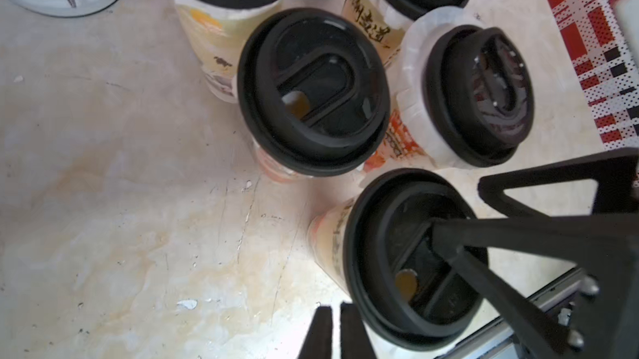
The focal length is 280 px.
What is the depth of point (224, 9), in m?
0.152
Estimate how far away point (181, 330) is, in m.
0.253
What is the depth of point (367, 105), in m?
0.147
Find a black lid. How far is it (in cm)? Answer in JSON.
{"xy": [312, 81], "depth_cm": 14.1}
